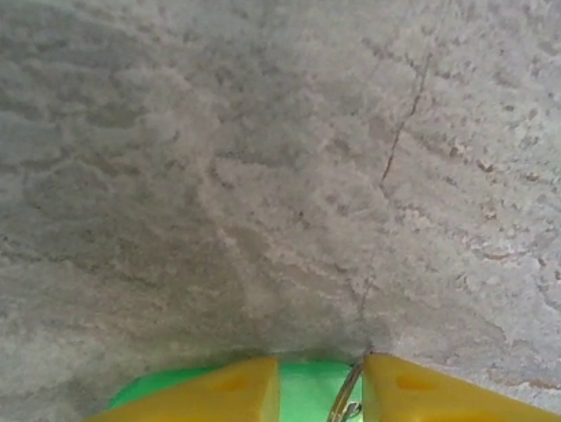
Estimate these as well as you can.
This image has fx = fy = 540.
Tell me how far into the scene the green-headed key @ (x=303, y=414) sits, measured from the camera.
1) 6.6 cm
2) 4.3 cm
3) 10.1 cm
3
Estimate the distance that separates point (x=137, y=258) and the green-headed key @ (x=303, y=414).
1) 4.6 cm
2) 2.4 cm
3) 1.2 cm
1
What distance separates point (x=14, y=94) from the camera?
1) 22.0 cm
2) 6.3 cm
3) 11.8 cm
2
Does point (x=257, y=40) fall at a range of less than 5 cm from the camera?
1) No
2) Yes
1
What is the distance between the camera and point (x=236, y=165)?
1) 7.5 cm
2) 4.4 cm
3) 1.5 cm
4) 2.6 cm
1
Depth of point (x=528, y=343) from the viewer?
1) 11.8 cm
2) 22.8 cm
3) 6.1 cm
1
